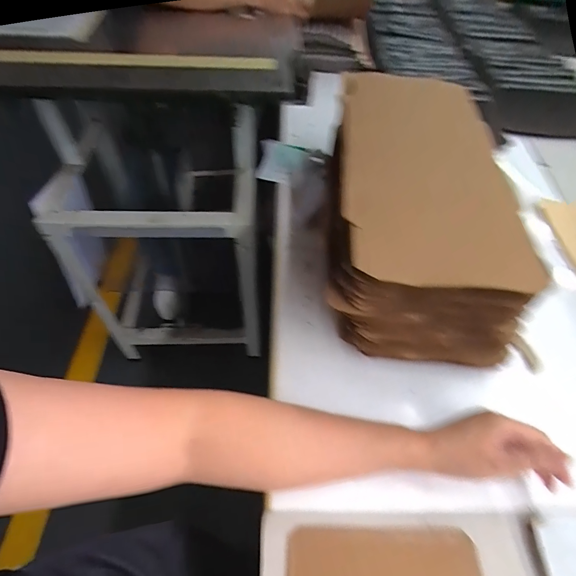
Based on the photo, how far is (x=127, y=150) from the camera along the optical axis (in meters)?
0.94

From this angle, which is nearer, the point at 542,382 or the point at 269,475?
the point at 269,475

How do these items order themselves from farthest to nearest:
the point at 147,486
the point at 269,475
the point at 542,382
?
the point at 542,382 → the point at 269,475 → the point at 147,486

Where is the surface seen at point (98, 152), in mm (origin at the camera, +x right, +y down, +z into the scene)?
(-500, -360, 935)

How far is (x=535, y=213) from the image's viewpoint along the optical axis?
1.997ft

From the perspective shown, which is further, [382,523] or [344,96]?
[344,96]

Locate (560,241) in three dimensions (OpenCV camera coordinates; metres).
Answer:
(0.442, -0.075, 0.574)

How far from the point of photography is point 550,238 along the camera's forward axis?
0.57m

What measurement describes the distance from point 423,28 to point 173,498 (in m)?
1.46

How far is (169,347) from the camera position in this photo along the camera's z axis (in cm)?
106.6

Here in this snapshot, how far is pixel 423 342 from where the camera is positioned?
1.305 feet

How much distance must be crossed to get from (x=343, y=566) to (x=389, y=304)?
244mm

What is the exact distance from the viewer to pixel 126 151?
0.94 meters

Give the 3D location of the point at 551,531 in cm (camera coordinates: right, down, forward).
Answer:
(25.7, 23.7, 34.5)

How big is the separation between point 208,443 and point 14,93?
65.8cm

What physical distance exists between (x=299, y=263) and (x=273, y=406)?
24.6 cm

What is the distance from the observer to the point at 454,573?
31.2 cm

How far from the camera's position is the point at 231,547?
0.51 meters

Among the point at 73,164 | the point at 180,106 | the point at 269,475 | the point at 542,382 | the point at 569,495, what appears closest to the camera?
the point at 269,475

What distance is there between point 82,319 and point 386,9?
118.8 centimetres

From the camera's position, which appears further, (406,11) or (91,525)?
(406,11)

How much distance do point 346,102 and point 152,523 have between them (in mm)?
679

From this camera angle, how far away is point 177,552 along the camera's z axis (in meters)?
0.46
